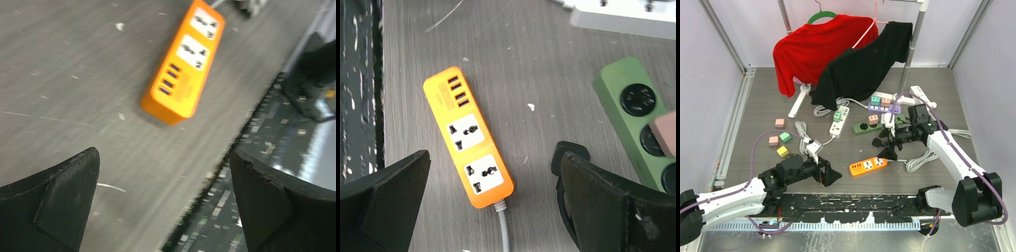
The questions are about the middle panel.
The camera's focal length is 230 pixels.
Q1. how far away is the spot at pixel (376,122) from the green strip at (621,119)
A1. 296 millimeters.

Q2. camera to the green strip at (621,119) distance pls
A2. 245 millimeters.

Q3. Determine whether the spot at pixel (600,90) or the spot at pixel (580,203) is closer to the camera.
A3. The spot at pixel (580,203).

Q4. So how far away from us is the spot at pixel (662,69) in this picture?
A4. 278 millimeters.

